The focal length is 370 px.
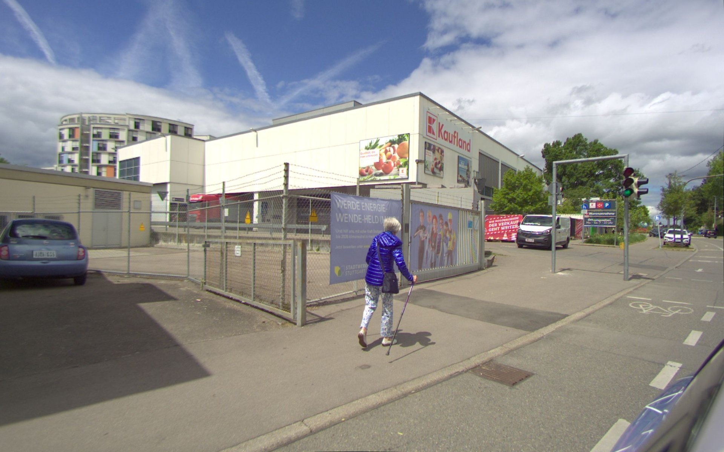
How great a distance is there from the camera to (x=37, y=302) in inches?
264

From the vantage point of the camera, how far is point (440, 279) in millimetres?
10207

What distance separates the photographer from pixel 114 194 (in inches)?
910

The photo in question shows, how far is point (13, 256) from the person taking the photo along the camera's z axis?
772 cm

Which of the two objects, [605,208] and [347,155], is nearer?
[605,208]

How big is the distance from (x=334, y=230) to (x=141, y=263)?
11347 millimetres

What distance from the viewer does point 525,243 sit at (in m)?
20.7

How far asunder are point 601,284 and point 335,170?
27.7 meters

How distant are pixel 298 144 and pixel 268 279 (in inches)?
1330

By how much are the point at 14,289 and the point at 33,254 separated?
2.80ft

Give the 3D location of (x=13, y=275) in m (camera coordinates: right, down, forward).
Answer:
(-7.06, 1.07, 7.68)

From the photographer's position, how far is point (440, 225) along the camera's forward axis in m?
10.5

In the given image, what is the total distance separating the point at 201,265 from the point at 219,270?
61.1 inches

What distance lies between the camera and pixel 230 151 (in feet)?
150

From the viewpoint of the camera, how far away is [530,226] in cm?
2069

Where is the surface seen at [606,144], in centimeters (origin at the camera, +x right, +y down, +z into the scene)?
(4405, -1318, 6620)

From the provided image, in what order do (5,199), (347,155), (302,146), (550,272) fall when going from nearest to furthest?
(550,272) < (5,199) < (347,155) < (302,146)

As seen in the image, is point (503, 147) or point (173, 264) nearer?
point (173, 264)

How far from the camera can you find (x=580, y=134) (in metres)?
65.6

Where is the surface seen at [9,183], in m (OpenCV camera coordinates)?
(-16.97, -1.79, 18.25)

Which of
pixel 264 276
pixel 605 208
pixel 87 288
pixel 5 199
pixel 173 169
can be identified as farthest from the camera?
pixel 173 169

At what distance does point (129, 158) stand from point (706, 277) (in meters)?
60.6

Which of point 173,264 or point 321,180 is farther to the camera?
point 321,180
